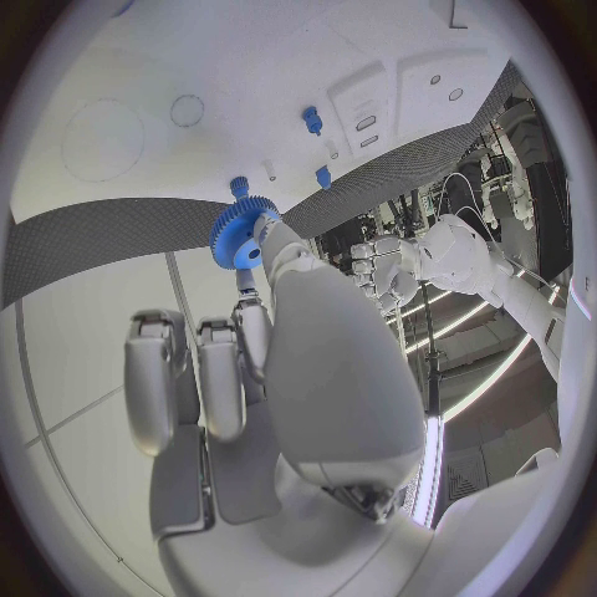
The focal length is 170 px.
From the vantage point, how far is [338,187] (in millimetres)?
309

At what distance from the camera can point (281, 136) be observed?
135mm

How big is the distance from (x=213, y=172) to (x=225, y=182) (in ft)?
0.086

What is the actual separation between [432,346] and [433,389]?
5.79 inches

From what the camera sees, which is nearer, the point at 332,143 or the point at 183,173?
the point at 183,173

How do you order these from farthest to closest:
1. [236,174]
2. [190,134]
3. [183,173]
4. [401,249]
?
[401,249]
[236,174]
[183,173]
[190,134]

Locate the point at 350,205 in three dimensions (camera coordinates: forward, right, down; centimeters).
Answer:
(46.2, 17.2, -22.4)

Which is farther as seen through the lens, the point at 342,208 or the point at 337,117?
the point at 342,208

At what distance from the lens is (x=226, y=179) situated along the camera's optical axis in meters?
0.165

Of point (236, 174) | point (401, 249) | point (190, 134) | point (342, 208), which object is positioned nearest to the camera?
point (190, 134)

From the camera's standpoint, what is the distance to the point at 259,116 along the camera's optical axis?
0.343 feet

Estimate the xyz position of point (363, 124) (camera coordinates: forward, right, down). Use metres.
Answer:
(0.135, 0.076, -0.150)

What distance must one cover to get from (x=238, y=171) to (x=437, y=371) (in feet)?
2.730

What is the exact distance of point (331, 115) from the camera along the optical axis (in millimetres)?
124

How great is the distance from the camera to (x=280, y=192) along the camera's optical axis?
0.815ft

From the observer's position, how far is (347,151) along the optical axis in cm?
19.1

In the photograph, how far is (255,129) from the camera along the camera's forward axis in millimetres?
117

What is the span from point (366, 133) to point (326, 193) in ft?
0.563

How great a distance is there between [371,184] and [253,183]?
299mm

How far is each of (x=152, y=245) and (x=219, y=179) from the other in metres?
0.148

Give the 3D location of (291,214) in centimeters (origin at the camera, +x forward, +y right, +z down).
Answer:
(36.7, -0.4, -15.4)

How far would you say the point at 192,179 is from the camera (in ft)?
0.451

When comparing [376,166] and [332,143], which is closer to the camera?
[332,143]
